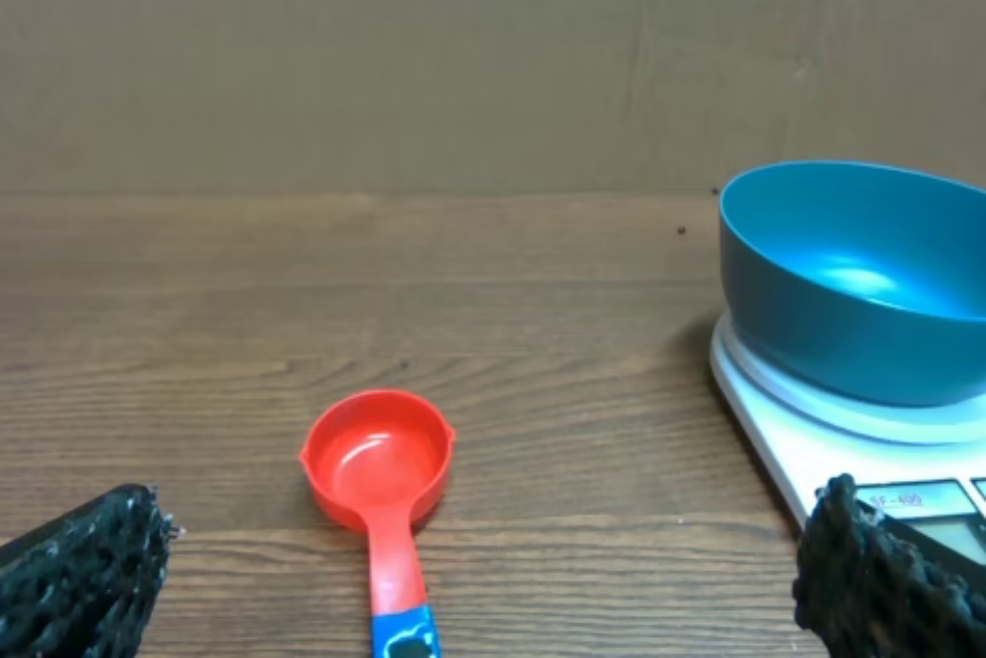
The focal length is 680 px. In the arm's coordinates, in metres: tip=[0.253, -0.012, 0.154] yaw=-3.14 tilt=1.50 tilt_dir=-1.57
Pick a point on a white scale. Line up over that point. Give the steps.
White scale: at (908, 449)
Where the gripper would land: below the picture
Offset right in the picture ≈ 0.193 m
Offset up in the picture ≈ 0.162 m
Picture right, in the arm's axes = (cos(yaw), sin(yaw)) = (cos(-3.14), sin(-3.14)) = (-1.000, -0.002)
Picture up, in the arm's axes = (-sin(yaw), cos(yaw)) = (0.002, -1.000)
Move = offset right × picture right + offset up × picture up = 0.193 × (-1.000, -0.002) + 0.162 × (0.002, -1.000) = (-0.193, -0.162) m
New position = tip + move = (0.253, -0.012) + (-0.193, -0.162) = (0.060, -0.174) m
Length of the move = √((-0.193)² + (-0.162)²) = 0.252 m
Lined up to begin with (within 0.02 m)? 0.252 ≥ 0.02, so no
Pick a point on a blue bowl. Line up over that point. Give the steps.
Blue bowl: at (908, 279)
Where the gripper would land: below the picture
Offset right in the picture ≈ 0.243 m
Offset up in the picture ≈ 0.275 m
Picture right, in the arm's axes = (cos(yaw), sin(yaw)) = (cos(-3.14), sin(-3.14)) = (-1.000, -0.002)
Picture up, in the arm's axes = (-sin(yaw), cos(yaw)) = (0.002, -1.000)
Move = offset right × picture right + offset up × picture up = 0.243 × (-1.000, -0.002) + 0.275 × (0.002, -1.000) = (-0.242, -0.275) m
New position = tip + move = (0.253, -0.012) + (-0.242, -0.275) = (0.011, -0.287) m
Length of the move = √((-0.242)² + (-0.275)²) = 0.366 m
Lined up to begin with (within 0.02 m)? 0.366 ≥ 0.02, so no
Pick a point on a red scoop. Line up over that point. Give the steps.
Red scoop: at (378, 476)
Where the gripper would land: below the picture
Offset right in the picture ≈ -0.047 m
Offset up in the picture ≈ 0.154 m
Picture right, in the arm's axes = (cos(yaw), sin(yaw)) = (cos(-3.14), sin(-3.14)) = (-1.000, -0.002)
Picture up, in the arm's axes = (-sin(yaw), cos(yaw)) = (0.002, -1.000)
Move = offset right × picture right + offset up × picture up = -0.047 × (-1.000, -0.002) + 0.154 × (0.002, -1.000) = (0.047, -0.154) m
New position = tip + move = (0.253, -0.012) + (0.047, -0.154) = (0.300, -0.166) m
Length of the move = √(0.047² + (-0.154)²) = 0.161 m
Lined up to begin with (within 0.02 m)? 0.161 ≥ 0.02, so no
